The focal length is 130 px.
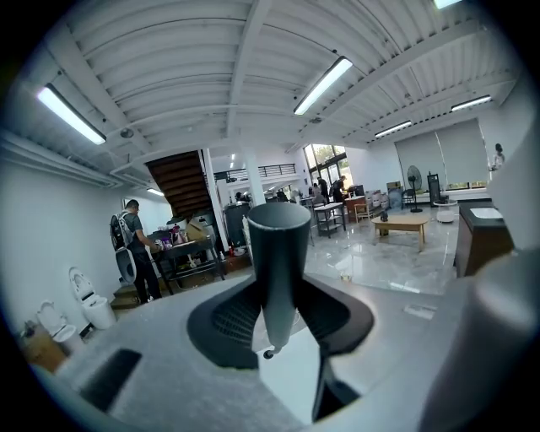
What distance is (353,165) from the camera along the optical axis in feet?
17.706

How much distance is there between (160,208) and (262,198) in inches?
184.95

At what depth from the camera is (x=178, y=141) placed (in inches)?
77.88

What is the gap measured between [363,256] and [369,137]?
4.748 meters

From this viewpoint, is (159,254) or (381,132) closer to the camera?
(159,254)

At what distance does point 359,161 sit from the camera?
5.117 meters

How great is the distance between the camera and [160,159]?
88.30 inches

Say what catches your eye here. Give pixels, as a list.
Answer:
- dark grey shower head handle [277, 253]

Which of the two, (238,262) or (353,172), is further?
(353,172)

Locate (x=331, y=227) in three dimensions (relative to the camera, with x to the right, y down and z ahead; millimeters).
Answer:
(1567, 378, 3366)

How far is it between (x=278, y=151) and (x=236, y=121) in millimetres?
3946

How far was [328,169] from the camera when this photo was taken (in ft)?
17.561

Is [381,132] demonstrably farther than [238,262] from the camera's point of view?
Yes

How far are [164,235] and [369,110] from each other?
17.561 feet

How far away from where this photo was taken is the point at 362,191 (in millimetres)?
5003

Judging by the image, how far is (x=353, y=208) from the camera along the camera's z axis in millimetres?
3770

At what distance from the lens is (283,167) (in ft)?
19.336

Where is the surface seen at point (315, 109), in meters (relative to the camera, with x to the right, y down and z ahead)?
(0.845, -2.204, 2.165)
